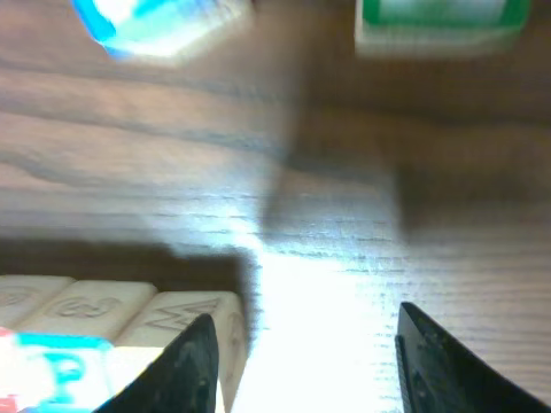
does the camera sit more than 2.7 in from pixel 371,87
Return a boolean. True
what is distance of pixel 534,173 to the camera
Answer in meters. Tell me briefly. Pixel 534,173 appears at a camera distance of 0.100 m.
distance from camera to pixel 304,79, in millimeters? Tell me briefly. The estimated depth of pixel 304,79 from the camera is 103 mm.
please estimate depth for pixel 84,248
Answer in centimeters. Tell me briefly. The camera is separated from pixel 84,248 by 13.2 cm.
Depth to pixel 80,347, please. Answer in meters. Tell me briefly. The camera is separated from pixel 80,347 by 0.106 m.
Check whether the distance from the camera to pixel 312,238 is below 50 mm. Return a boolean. False
